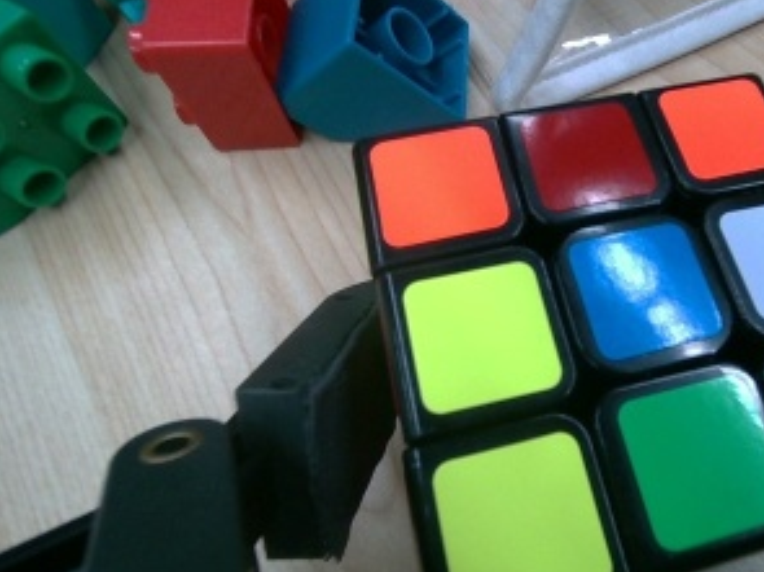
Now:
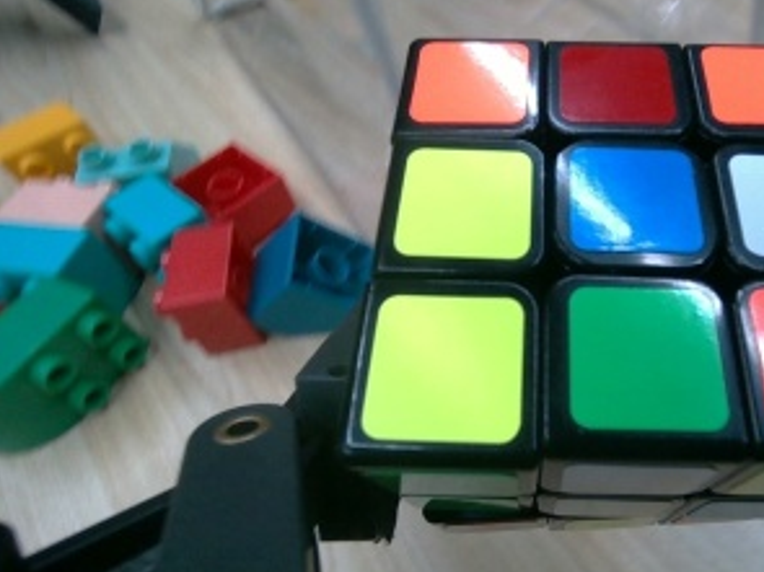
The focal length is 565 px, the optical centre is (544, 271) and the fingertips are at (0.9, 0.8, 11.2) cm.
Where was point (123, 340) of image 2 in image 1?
[84, 104]
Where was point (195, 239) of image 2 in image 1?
out of view
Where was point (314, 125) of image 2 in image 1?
out of view
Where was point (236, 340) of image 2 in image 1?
[257, 132]
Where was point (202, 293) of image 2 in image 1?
[207, 41]
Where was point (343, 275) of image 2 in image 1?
[425, 57]
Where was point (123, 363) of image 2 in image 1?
[85, 140]
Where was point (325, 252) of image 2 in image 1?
[401, 12]
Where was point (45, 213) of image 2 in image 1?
out of view
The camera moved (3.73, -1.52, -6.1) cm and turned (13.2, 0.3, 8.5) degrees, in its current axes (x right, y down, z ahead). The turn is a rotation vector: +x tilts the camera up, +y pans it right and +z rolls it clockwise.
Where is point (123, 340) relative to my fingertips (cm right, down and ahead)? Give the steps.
In image 1: (84, 104)
Lens distortion: small
With the camera's turn undone = (84, 104) rotated by (-13.2, -0.3, -8.5) degrees = (82, 305)
Disparity in x = 82 - 123 = -41 px
Pixels from centre = 82 - 544 = -462 px
Depth = (focal length × move right - pixels from centre × move ahead) / disparity = (565 × 3.73 - (-462) × (-6.1)) / (-41) = (2107.45 - 2818.2) / (-41) = -710.75 / (-41) = 17.3 cm
Right of the camera ≈ -13.1 cm
Down from the camera ≈ 2.1 cm
Offset = (right, down, depth) - fingertips = (-13.1, 2.1, 17.3) - (0.9, 0.8, 11.2) = (-14.0, 1.3, 6.1) cm
Would the fingertips close on that exact spot? no
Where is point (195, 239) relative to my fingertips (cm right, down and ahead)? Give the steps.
In image 1: out of view, so can't triangulate
Depth ≈ 18.1 cm
Right of the camera = (x - centre x) × depth / focal length = (195 - 544) × 18.1 / 565 = -11.2 cm
Down from the camera = (y - centre y) × depth / focal length = (239 - 271) × 18.1 / 565 = -1.0 cm
Offset = (right, down, depth) - fingertips = (-11.2, -1.0, 18.1) - (0.9, 0.8, 11.2) = (-12.1, -1.8, 6.9) cm
Would the fingertips close on that exact spot? no
